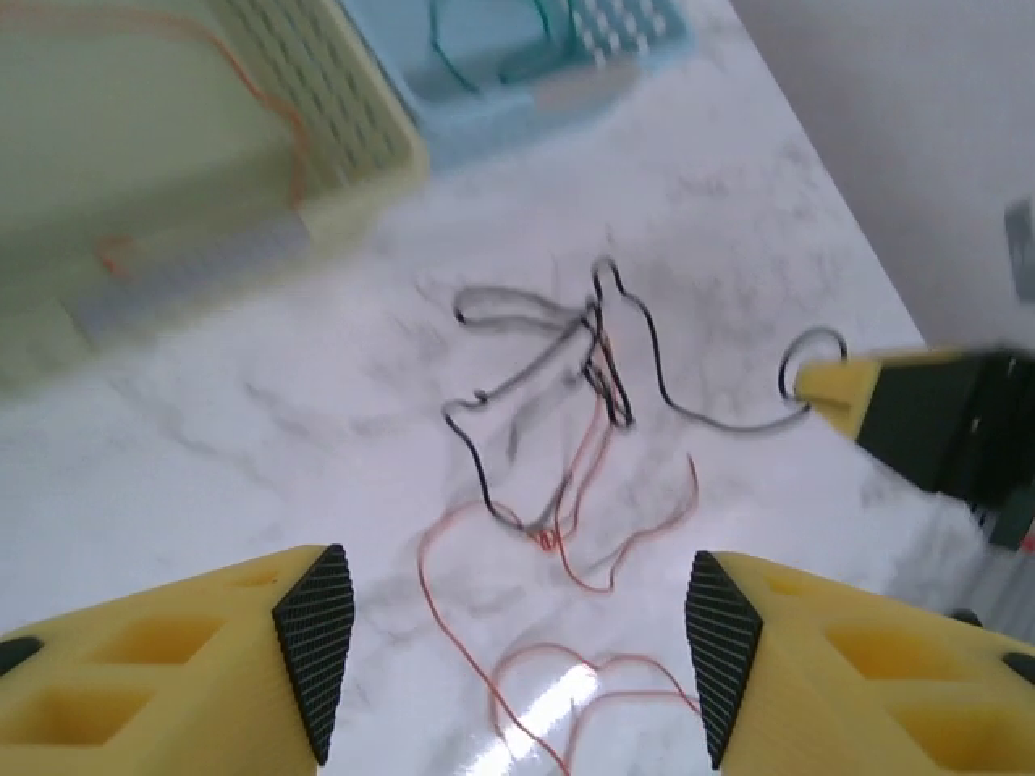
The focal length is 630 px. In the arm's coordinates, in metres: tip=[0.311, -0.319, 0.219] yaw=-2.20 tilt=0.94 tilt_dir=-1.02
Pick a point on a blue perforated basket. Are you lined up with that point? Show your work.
Blue perforated basket: at (469, 113)
Where the gripper would land, going straight down: (300, 594)
Gap right in the image ≈ 0.032 m
Gap up in the image ≈ 0.200 m
Image right, in the arm's axes = (cos(yaw), sin(yaw)) = (cos(-2.20), sin(-2.20)) = (-0.589, -0.808)
Image up, in the arm's axes = (-sin(yaw), cos(yaw)) = (0.808, -0.589)
Move = gap right × image right + gap up × image up = 0.032 × (-0.589, -0.808) + 0.200 × (0.808, -0.589) = (0.143, -0.144) m
Goal = tip + move = (0.311, -0.319) + (0.143, -0.144) = (0.454, -0.463) m
Length of the move = √(0.143² + (-0.144)²) = 0.203 m
Lined up (within 0.02 m)? 0.203 ≥ 0.02, so no
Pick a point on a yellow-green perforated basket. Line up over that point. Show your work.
Yellow-green perforated basket: at (138, 144)
Where the gripper would land, going straight down: (300, 594)
Gap right in the image ≈ -0.098 m
Gap up in the image ≈ 0.193 m
Image right, in the arm's axes = (cos(yaw), sin(yaw)) = (cos(-2.20), sin(-2.20)) = (-0.589, -0.808)
Image up, in the arm's axes = (-sin(yaw), cos(yaw)) = (0.808, -0.589)
Move = gap right × image right + gap up × image up = -0.098 × (-0.589, -0.808) + 0.193 × (0.808, -0.589) = (0.214, -0.034) m
Goal = tip + move = (0.311, -0.319) + (0.214, -0.034) = (0.525, -0.353) m
Length of the move = √(0.214² + (-0.034)²) = 0.217 m
Lined up before moving (within 0.02 m)? 0.217 ≥ 0.02, so no
